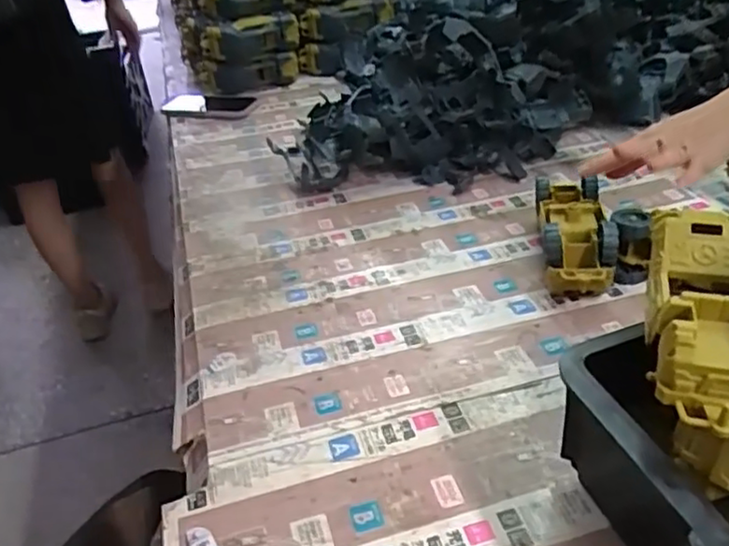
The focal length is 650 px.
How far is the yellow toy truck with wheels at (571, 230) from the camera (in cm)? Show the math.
Opposite edges: (572, 183), (585, 296)
Physical span ≈ 10.8 cm
Apparent span = √((585 - 572)² + (296 - 183)²) = 114 px
Distance = focal length × physical span / apparent span = 650 × 10.8 / 114 = 61.6 cm
